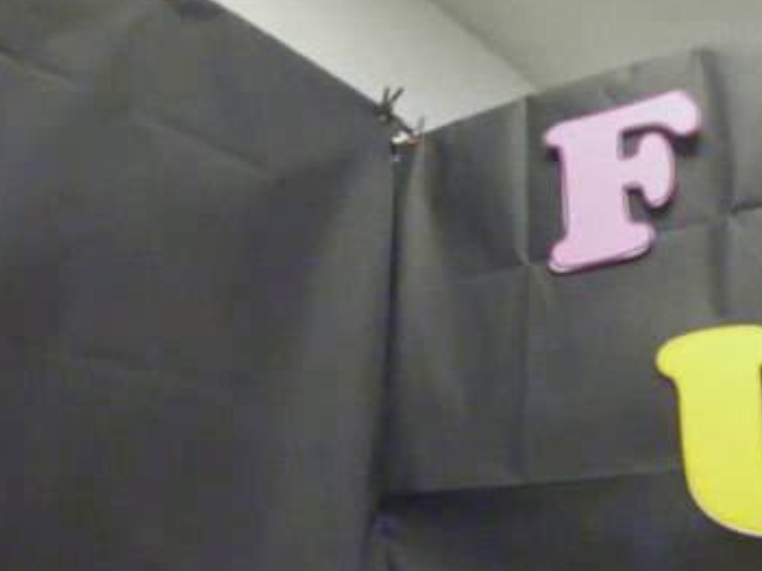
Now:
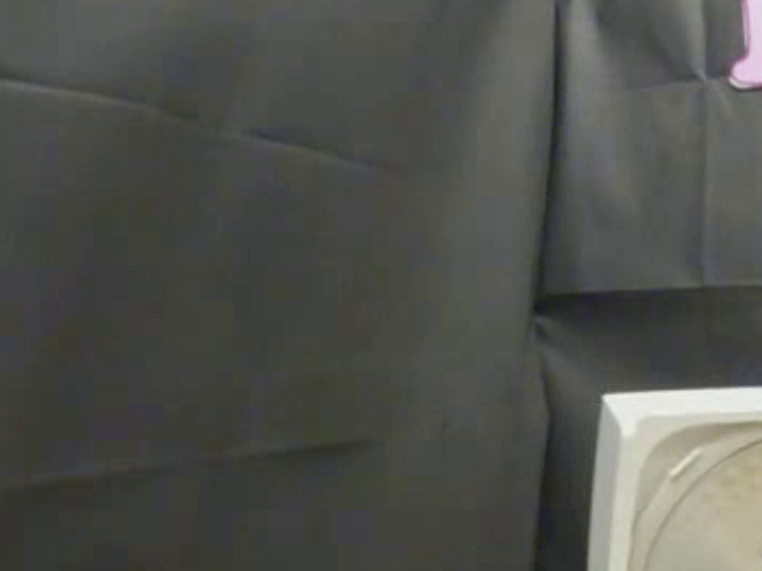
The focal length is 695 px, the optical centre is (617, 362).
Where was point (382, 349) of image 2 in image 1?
[215, 557]
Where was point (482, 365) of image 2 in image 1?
[321, 564]
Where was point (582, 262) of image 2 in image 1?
[416, 460]
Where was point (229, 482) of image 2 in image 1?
out of view
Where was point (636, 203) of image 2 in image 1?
[463, 399]
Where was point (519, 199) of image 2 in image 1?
[355, 396]
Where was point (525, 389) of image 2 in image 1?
out of view
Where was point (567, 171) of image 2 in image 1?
[403, 363]
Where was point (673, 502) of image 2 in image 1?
out of view
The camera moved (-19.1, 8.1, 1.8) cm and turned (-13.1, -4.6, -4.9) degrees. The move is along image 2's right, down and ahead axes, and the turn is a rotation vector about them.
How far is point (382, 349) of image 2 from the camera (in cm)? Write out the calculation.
Same point in image 1: (215, 557)
Lens distortion: too large to triangulate
Depth by eye ≈ 87.8 cm
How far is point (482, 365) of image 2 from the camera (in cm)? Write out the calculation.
Same point in image 1: (321, 564)
Lens distortion: too large to triangulate
Depth by eye ≈ 103.5 cm
